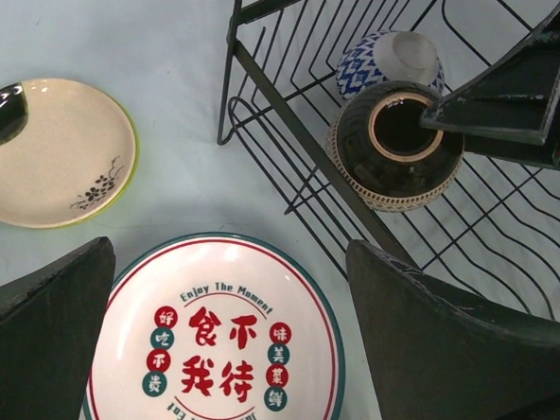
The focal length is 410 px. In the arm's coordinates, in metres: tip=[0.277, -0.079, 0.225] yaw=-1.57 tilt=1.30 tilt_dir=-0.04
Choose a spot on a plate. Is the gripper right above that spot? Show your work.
Plate: pixel (44, 150)
Where the gripper would land: (190, 320)
Gap right in the image ≈ -0.140 m
Gap up in the image ≈ 0.150 m
Image right, in the arm's axes = (cos(yaw), sin(yaw)) = (cos(-1.57), sin(-1.57)) = (0.001, -1.000)
Image up, in the arm's axes = (-sin(yaw), cos(yaw)) = (1.000, 0.001)
Move = gap right · image right + gap up · image up = -0.140 · (0.001, -1.000) + 0.150 · (1.000, 0.001) = (0.150, 0.140) m
New position = tip + move = (0.277, -0.079) + (0.150, 0.140) = (0.427, 0.061) m
Length of the move = √(0.150² + 0.140²) = 0.205 m
Lined up (within 0.02 m)? 0.205 ≥ 0.02, so no
